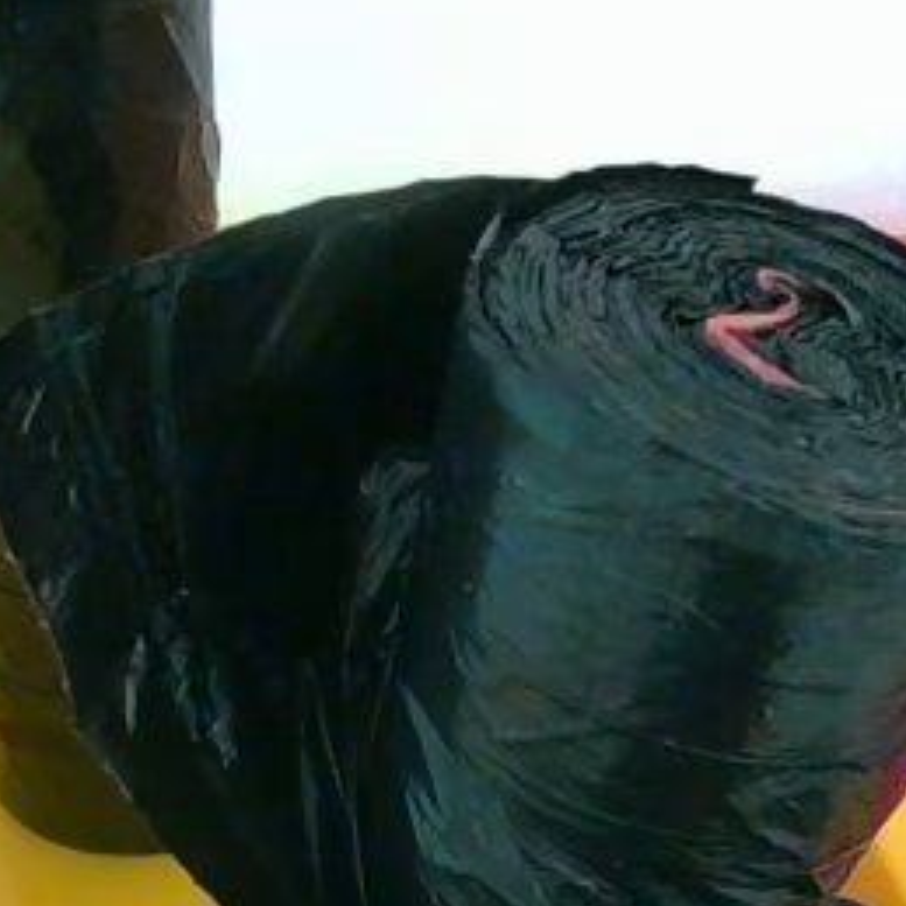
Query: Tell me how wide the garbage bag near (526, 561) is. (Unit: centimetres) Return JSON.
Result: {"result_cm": 7.2}
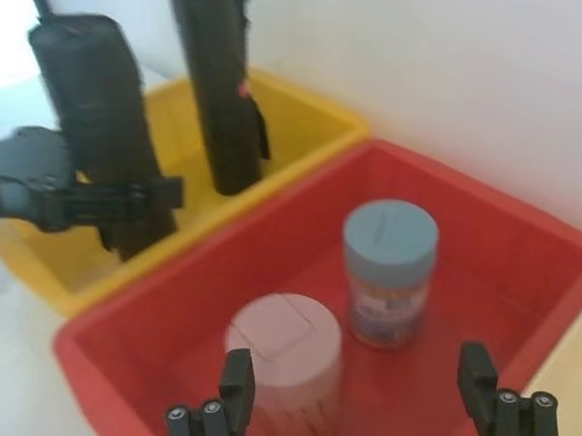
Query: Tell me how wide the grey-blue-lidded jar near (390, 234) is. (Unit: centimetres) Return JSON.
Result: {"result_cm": 4.2}
